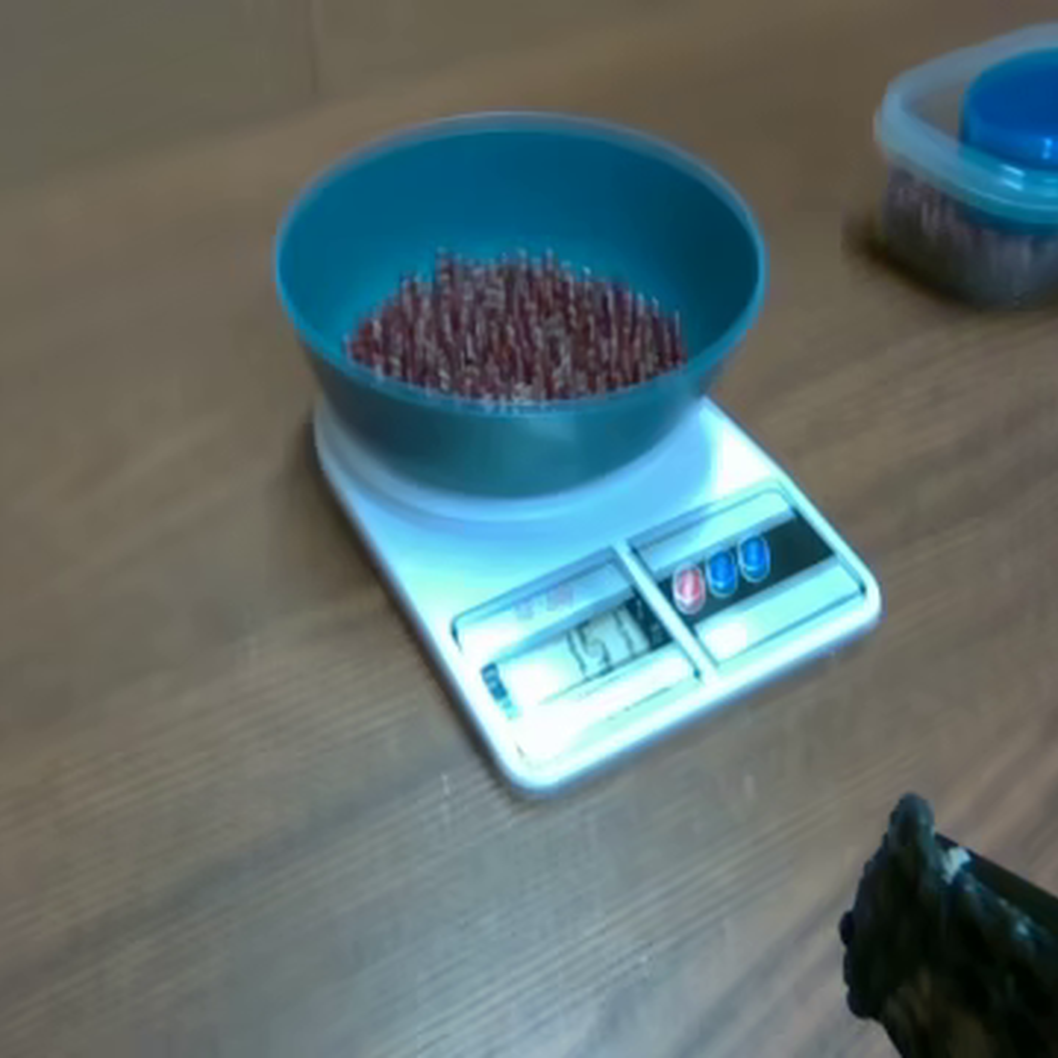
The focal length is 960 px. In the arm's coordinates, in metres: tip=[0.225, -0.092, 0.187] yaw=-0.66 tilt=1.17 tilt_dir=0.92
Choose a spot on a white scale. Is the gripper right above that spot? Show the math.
White scale: pixel (609, 601)
Spot straight below the gripper: below the picture
Error right in the picture: about 0.061 m
Error up in the picture: about 0.163 m
Picture right, in the arm's axes = (cos(yaw), sin(yaw)) = (cos(-0.66), sin(-0.66)) = (0.790, -0.613)
Picture up, in the arm's axes = (-sin(yaw), cos(yaw)) = (0.613, 0.790)
Move = error right * picture right + error up * picture up = 0.061 * (0.790, -0.613) + 0.163 * (0.613, 0.790) = (0.148, 0.091) m
Target = tip + move = (0.225, -0.092) + (0.148, 0.091) = (0.373, -0.001) m
Distance to move = sqrt(0.148^2 + 0.091^2) = 0.174 m
Lined up (within 0.02 m)? 0.174 >= 0.02, so no
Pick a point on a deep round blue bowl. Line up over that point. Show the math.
Deep round blue bowl: pixel (486, 186)
Spot straight below the gripper: below the picture
Error right in the picture: about 0.023 m
Error up in the picture: about 0.328 m
Picture right, in the arm's axes = (cos(yaw), sin(yaw)) = (cos(-0.66), sin(-0.66)) = (0.790, -0.613)
Picture up, in the arm's axes = (-sin(yaw), cos(yaw)) = (0.613, 0.790)
Move = error right * picture right + error up * picture up = 0.023 * (0.790, -0.613) + 0.328 * (0.613, 0.790) = (0.219, 0.245) m
Target = tip + move = (0.225, -0.092) + (0.219, 0.245) = (0.444, 0.153) m
Distance to move = sqrt(0.219^2 + 0.245^2) = 0.329 m
Lined up before moving (within 0.02 m)? 0.329 >= 0.02, so no
